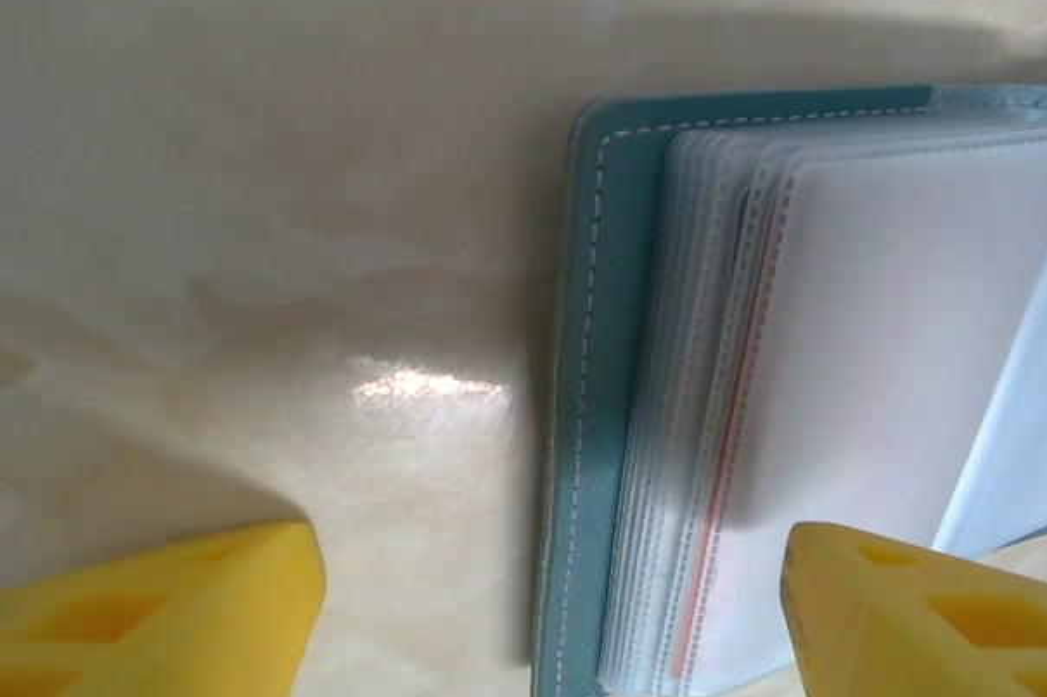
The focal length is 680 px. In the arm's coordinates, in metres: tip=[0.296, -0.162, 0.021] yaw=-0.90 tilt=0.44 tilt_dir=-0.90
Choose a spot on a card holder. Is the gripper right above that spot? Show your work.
Card holder: pixel (625, 134)
Where the gripper would land: (545, 547)
Offset right in the picture ≈ 0.008 m
Offset up in the picture ≈ 0.056 m
Picture right, in the arm's axes = (cos(yaw), sin(yaw)) = (cos(-0.90), sin(-0.90)) = (0.622, -0.783)
Picture up, in the arm's axes = (-sin(yaw), cos(yaw)) = (0.783, 0.622)
Move = offset right · picture right + offset up · picture up = 0.008 · (0.622, -0.783) + 0.056 · (0.783, 0.622) = (0.049, 0.029) m
New position = tip + move = (0.296, -0.162) + (0.049, 0.029) = (0.345, -0.133) m
Distance to move = √(0.049² + 0.029²) = 0.057 m
Lined up (within 0.02 m)? 0.057 ≥ 0.02, so no
